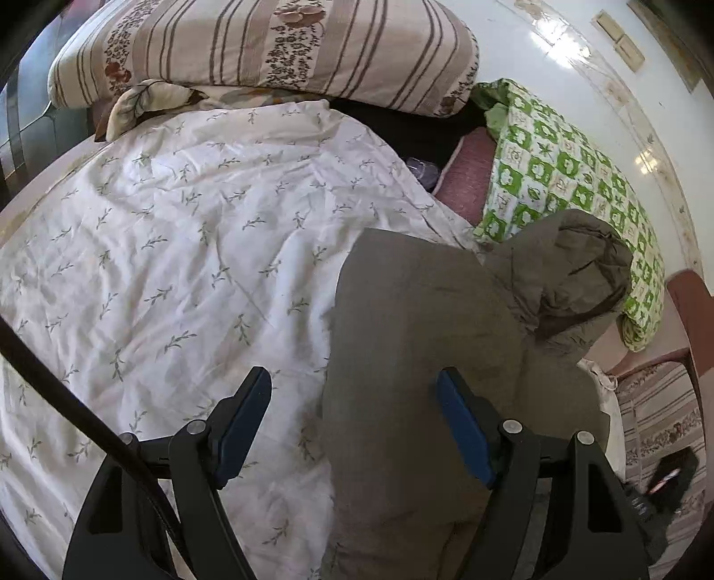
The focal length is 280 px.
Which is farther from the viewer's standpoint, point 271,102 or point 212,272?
point 271,102

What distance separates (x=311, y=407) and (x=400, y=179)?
336 millimetres

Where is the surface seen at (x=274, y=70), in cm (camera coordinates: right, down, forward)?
(-11.0, -31.0, 26.6)

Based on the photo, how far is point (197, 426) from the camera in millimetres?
68

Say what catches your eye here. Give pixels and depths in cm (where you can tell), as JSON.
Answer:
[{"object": "white leaf-print duvet", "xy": [179, 250], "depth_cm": 20.6}, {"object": "glossy white wall", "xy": [558, 58]}]

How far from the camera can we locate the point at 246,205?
266mm

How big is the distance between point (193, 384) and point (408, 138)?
1.541 feet

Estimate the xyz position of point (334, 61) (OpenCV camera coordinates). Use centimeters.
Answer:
(-2.8, -31.4, 26.4)

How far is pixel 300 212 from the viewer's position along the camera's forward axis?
11.54 inches

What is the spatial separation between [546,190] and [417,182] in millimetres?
210

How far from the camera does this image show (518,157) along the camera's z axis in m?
0.32

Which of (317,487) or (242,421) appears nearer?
(242,421)

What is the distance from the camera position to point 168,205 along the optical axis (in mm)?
221

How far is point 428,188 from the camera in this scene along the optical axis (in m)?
0.45

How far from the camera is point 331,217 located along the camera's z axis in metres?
0.31

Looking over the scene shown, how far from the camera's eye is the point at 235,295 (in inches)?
8.42

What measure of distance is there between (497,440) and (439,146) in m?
0.50

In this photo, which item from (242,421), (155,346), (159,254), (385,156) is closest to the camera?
(242,421)
